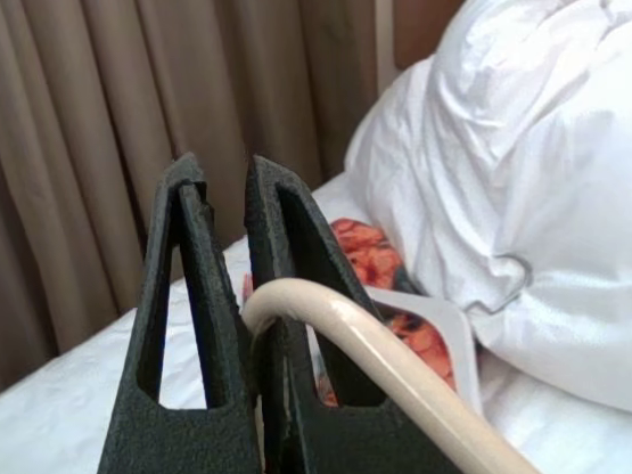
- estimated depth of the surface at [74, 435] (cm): 98.4
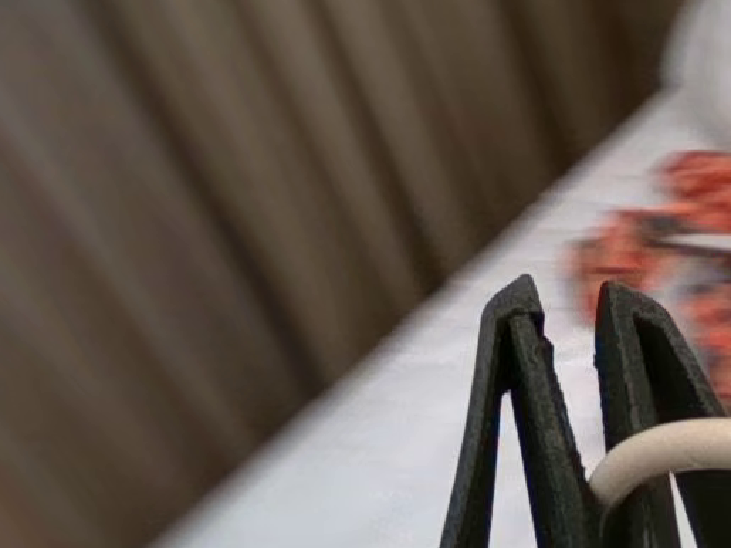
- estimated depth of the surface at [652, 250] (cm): 97.2
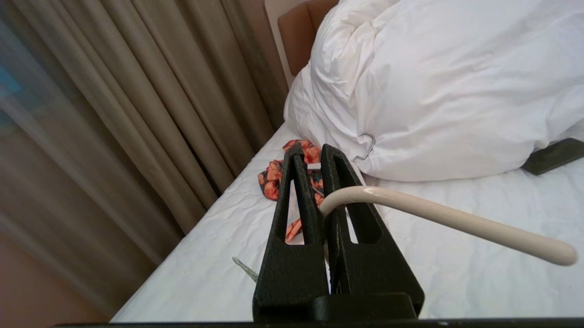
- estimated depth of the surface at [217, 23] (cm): 174.2
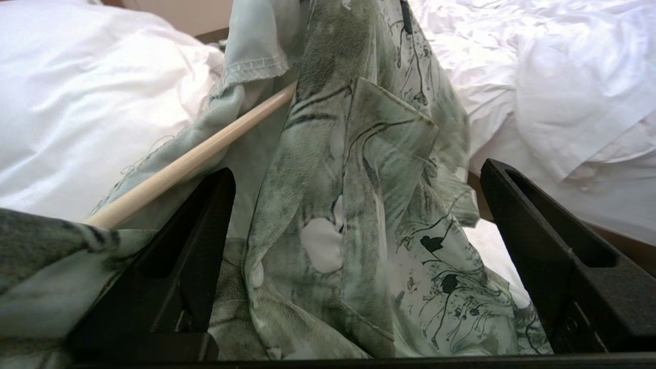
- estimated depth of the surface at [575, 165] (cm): 75.6
